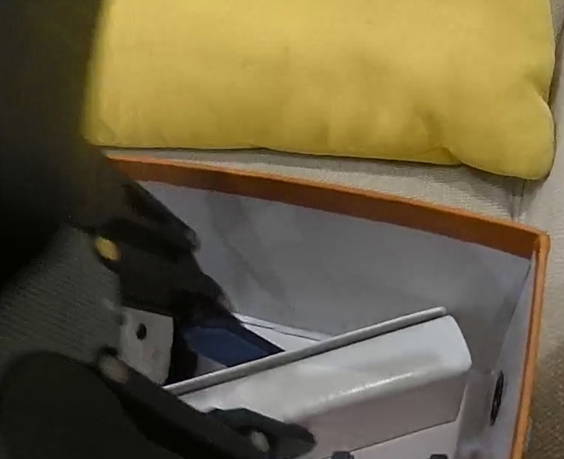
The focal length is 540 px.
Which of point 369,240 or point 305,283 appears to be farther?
point 305,283

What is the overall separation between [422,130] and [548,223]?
94 mm

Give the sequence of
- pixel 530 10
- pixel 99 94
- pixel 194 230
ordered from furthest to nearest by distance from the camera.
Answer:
pixel 99 94, pixel 530 10, pixel 194 230

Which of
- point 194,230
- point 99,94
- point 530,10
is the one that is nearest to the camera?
point 194,230

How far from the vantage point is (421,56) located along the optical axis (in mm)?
307

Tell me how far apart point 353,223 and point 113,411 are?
10.6cm

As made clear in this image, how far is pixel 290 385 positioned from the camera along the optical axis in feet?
0.65

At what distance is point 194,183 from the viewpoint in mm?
212

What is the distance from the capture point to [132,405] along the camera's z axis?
0.14 meters

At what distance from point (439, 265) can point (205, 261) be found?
108 mm

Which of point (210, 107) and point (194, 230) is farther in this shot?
point (210, 107)

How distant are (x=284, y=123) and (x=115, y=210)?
7.17 inches

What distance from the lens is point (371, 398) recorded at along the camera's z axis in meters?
0.18

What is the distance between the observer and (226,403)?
0.20 m

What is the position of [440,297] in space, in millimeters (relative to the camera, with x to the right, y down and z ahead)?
(62, 26, 209)

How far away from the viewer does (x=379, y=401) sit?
0.608 feet

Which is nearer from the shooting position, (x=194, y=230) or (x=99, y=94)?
(x=194, y=230)

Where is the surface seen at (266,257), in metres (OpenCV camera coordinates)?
(-0.006, 0.012, 0.235)

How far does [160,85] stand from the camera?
36.3 centimetres

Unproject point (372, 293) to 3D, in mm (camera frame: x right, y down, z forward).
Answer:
(37, 26, 227)

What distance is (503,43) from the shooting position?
0.988 feet

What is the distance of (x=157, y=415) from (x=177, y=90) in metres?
0.26

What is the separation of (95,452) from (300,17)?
0.921 feet
